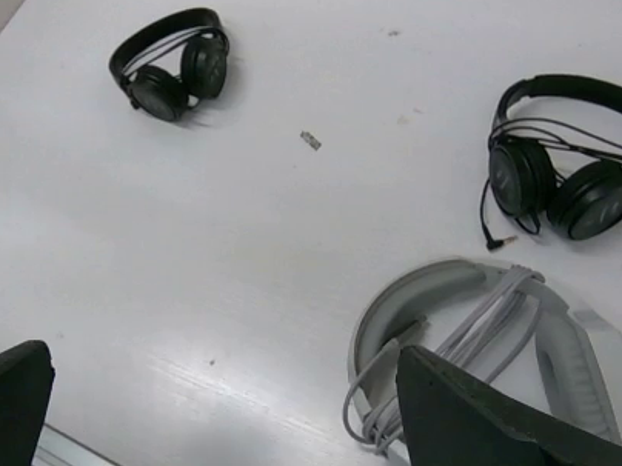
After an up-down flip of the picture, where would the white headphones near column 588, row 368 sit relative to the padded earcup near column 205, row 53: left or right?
right

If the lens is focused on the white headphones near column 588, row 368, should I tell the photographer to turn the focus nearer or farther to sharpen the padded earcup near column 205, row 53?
farther

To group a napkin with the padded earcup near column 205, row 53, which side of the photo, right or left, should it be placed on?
left

